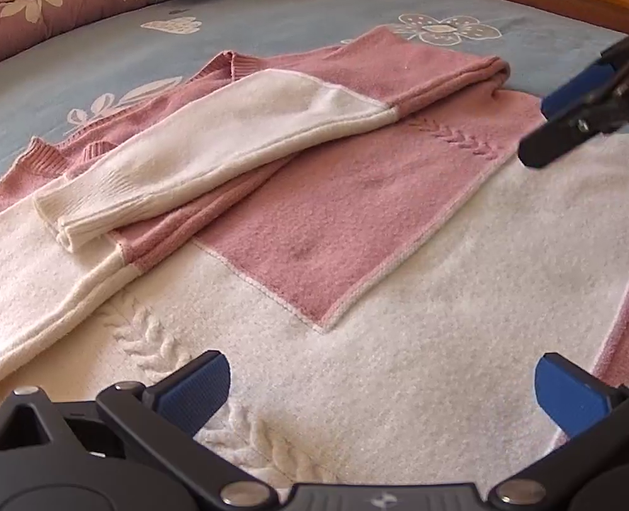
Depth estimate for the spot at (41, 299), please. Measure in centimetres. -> 19.1 centimetres
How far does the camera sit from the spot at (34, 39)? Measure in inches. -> 25.2 inches
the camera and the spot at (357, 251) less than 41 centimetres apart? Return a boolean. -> True
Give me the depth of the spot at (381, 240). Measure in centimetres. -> 21.8 centimetres
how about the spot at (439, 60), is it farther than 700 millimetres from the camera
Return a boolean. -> False
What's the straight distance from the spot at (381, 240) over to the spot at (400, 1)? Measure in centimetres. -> 60.4 centimetres
